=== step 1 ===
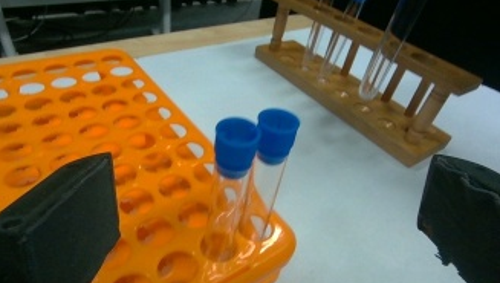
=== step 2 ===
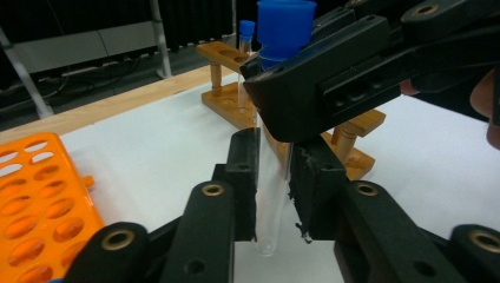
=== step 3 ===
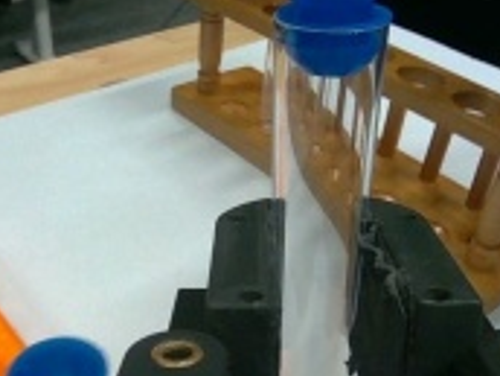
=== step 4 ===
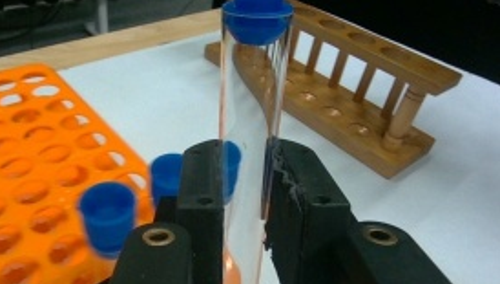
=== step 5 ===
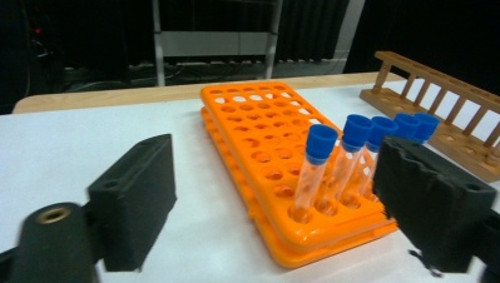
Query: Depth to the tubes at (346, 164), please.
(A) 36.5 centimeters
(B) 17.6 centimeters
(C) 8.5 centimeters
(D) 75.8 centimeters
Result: (B)
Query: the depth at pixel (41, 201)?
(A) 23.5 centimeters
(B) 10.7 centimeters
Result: (A)
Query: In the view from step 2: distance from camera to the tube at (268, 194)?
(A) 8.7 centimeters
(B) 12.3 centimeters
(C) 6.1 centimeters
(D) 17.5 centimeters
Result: (A)
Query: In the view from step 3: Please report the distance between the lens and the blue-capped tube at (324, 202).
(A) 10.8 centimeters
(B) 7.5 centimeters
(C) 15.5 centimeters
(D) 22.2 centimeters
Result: (B)
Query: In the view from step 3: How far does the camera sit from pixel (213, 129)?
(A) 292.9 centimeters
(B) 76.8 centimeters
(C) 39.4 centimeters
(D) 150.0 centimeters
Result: (C)
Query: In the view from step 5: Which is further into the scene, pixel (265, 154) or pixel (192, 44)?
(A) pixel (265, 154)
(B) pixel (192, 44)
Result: (B)
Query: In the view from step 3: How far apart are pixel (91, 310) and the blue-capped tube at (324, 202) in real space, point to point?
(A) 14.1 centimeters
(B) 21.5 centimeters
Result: (B)
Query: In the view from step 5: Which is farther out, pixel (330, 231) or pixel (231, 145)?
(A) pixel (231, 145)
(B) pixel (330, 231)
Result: (A)
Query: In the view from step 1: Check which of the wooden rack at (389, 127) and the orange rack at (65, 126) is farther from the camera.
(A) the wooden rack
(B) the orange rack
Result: (A)
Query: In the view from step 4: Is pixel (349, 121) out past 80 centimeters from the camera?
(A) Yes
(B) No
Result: (B)
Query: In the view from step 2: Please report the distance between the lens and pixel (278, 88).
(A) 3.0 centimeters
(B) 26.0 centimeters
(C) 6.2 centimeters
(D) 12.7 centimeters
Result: (C)
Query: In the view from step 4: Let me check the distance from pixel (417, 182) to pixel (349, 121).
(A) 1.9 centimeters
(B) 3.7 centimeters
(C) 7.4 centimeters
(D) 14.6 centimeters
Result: (C)
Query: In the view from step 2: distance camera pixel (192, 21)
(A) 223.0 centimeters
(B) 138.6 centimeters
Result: (A)
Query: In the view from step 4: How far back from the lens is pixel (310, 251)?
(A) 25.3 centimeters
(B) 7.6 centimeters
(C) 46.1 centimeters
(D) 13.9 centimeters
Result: (B)
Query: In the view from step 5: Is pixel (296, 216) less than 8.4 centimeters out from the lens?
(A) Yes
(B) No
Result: (B)
